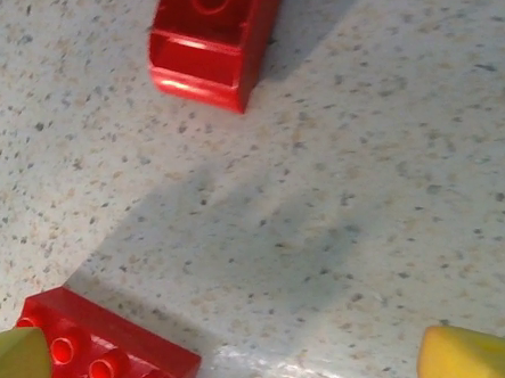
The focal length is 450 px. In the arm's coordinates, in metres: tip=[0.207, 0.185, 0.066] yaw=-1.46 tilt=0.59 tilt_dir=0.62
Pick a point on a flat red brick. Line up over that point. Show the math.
Flat red brick: pixel (108, 369)
Spot straight below the gripper: (286, 298)
Gap right in the picture ~ -0.055 m
Gap up in the picture ~ -0.022 m
Picture right, in the arm's axes = (cos(yaw), sin(yaw)) = (cos(-1.46), sin(-1.46)) = (0.111, -0.994)
Picture up, in the arm's axes = (-sin(yaw), cos(yaw)) = (0.994, 0.111)
Move = gap right * picture right + gap up * picture up = -0.055 * (0.111, -0.994) + (-0.022) * (0.994, 0.111) = (-0.028, 0.052) m
Goal = tip + move = (0.207, 0.185) + (-0.028, 0.052) = (0.179, 0.237) m
Length of the move = sqrt((-0.028)**2 + 0.052**2) = 0.059 m
Lined up before the move (within 0.02 m)? 0.059 >= 0.02, so no
